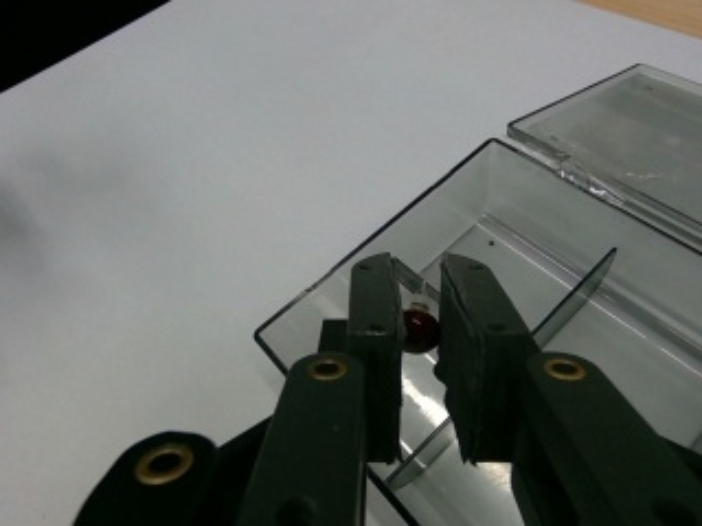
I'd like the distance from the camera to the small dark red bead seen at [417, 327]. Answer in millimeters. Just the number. 115
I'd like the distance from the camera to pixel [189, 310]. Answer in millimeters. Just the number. 229
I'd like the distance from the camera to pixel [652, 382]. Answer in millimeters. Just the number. 164
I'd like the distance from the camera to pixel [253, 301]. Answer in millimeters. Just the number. 224
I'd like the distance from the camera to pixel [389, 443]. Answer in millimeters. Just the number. 80
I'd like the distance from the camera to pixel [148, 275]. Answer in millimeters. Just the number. 247
